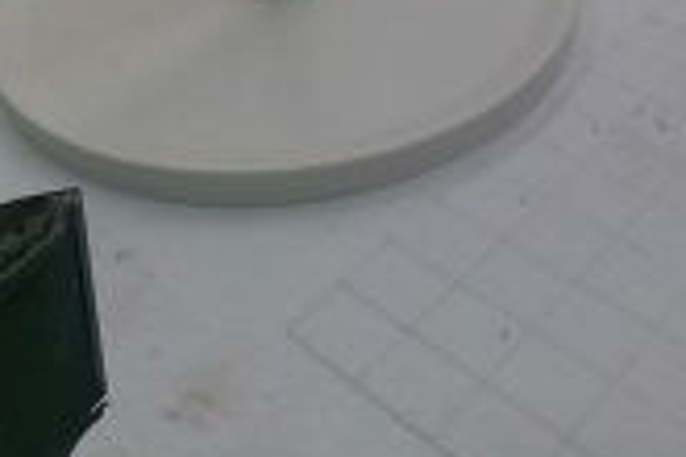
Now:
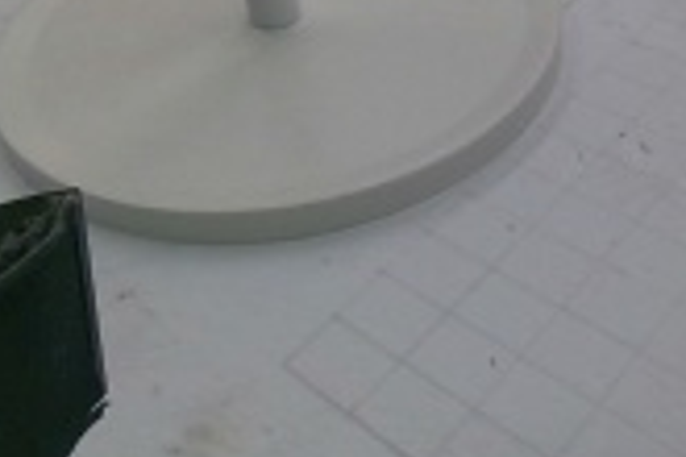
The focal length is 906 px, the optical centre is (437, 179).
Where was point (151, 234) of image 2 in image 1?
[151, 194]
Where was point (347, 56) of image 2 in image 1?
[357, 21]
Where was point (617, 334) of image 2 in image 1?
[632, 310]
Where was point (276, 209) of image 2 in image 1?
[282, 172]
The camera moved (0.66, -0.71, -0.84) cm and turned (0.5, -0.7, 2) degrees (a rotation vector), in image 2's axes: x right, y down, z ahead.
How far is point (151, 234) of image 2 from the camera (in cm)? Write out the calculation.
Match in image 1: (151, 194)
Lens distortion: small
With the camera's turn undone = (151, 194) rotated by (-0.5, 0.7, -2) degrees = (164, 212)
Disparity in y = 212 − 234 = -22 px
Pixels from centre = 212 − 179 = 33 px
Depth = (focal length × move down − pixels from centre × move ahead) ÷ disparity = (906 × (-0.71) − 33 × (-0.84)) ÷ (-22) = (-643.26 − (-27.72)) ÷ (-22) = -615.54 ÷ (-22) = 28.0 cm
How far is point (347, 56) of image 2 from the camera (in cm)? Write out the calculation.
Match in image 1: (357, 21)
Lens distortion: small
With the camera's turn undone = (357, 21) rotated by (-0.5, 0.7, -2) degrees = (363, 32)
Disparity in y = 32 − 56 = -24 px
Pixels from centre = 32 − 179 = -147 px
Depth = (focal length × move down − pixels from centre × move ahead) ÷ disparity = (906 × (-0.71) − (-147) × (-0.84)) ÷ (-24) = (-643.26 − 123.48) ÷ (-24) = -766.74 ÷ (-24) = 31.9 cm
